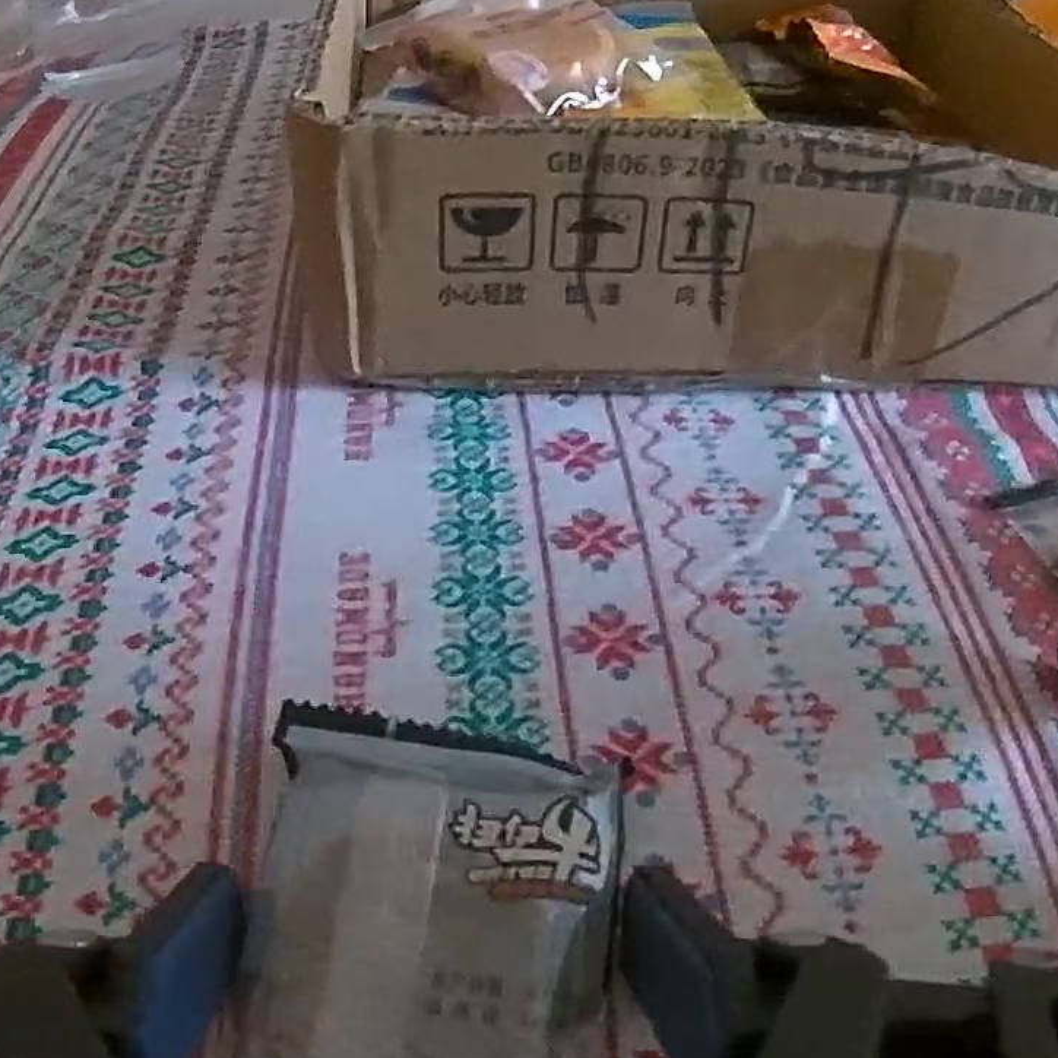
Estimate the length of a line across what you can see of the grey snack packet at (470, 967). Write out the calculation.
Actual size ~ 4.7 cm
Endpoints: (250, 937), (605, 986)
Apparent size = sqrt((605 - 250)**2 + (986 - 937)**2) = 358 px
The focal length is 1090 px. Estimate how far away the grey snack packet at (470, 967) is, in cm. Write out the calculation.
Distance from the camera = focal length * actual size / apparent size = 1090 * 4.7 / 358 = 14.3 cm
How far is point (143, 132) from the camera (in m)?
0.371
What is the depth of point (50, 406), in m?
0.255
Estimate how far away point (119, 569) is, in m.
0.216
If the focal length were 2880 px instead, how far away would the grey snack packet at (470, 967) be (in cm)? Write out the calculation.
Distance from the camera = focal length * actual size / apparent size = 2880 * 4.7 / 358 = 37.8 cm
